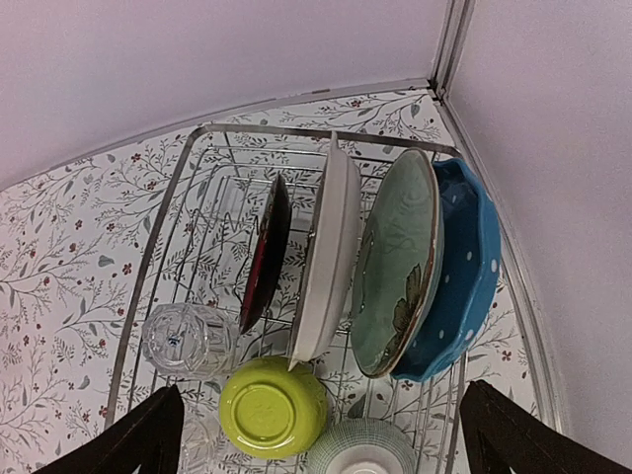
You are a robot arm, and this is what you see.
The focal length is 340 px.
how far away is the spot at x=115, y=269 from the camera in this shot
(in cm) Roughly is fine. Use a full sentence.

In this image, the depth of the spot at x=115, y=269 is roughly 42cm.

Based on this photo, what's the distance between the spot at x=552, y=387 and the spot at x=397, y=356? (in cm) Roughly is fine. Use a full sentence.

In the real scene, the spot at x=552, y=387 and the spot at x=397, y=356 are separated by 34cm, point to point.

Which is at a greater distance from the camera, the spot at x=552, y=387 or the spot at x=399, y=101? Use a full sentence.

From the camera's viewpoint, the farther of the spot at x=552, y=387 and the spot at x=399, y=101 is the spot at x=399, y=101.

